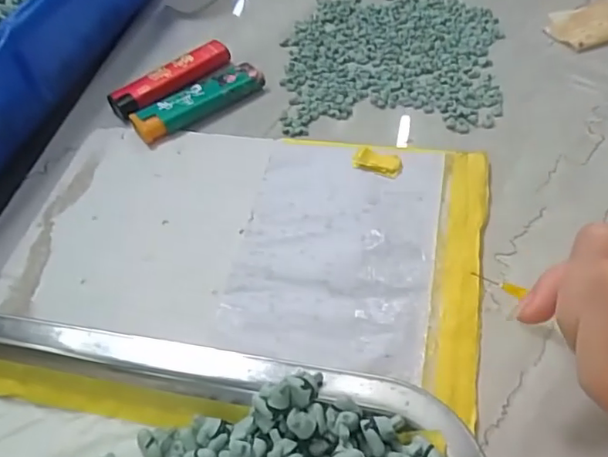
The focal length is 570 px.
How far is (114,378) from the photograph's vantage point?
22.1 cm

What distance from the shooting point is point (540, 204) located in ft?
0.90

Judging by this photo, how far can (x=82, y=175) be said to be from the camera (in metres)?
0.31

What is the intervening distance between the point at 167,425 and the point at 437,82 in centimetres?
23.7

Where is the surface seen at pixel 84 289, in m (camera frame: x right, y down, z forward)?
(-0.101, 0.028, 0.262)

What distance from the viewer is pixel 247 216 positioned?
27.9cm

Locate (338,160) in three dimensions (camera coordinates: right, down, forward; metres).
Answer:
(0.018, -0.035, 0.294)

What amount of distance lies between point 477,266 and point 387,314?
0.05 m

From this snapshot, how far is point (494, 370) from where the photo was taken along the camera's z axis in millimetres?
223

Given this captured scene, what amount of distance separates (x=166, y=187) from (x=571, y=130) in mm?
215

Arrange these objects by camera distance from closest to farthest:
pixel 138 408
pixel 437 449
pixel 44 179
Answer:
pixel 437 449
pixel 138 408
pixel 44 179

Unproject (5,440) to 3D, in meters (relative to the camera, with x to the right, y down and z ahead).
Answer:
(-0.115, 0.082, 0.220)

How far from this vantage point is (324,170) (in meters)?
0.29

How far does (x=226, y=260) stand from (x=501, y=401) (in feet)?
0.43

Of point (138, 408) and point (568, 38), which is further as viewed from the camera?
point (568, 38)

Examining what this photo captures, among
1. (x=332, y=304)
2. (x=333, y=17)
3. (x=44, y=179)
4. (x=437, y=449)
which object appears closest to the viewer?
(x=437, y=449)

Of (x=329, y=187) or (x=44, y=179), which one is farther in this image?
(x=44, y=179)

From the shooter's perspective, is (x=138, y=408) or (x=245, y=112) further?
(x=245, y=112)

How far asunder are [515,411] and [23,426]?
18.9cm

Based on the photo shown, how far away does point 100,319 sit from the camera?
0.813ft

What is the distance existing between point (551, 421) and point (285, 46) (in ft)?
0.88

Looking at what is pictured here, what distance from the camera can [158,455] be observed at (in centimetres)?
20.6

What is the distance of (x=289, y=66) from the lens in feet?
1.17
